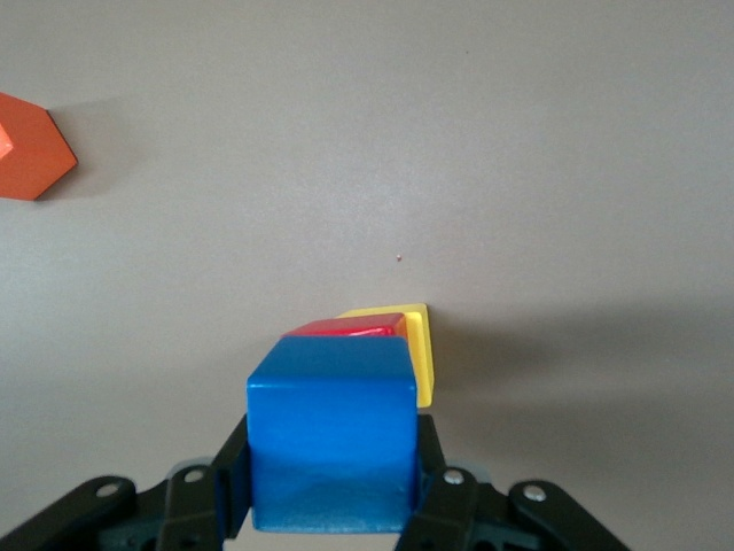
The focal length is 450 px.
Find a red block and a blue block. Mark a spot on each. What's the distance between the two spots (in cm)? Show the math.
Red block: pixel (381, 324), depth: about 20.1 cm
Blue block: pixel (333, 413), depth: about 13.3 cm
Offset in the image plane: about 2.5 cm
Depth offset = 20.1 - 13.3 = 6.8 cm
Distance = sqrt(offset in the image plane^2 + depth offset^2) = sqrt(2.5^2 + 6.8^2) = 7.2 cm
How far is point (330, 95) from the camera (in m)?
0.276
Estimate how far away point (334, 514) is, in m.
0.134
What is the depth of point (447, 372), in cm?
27.1
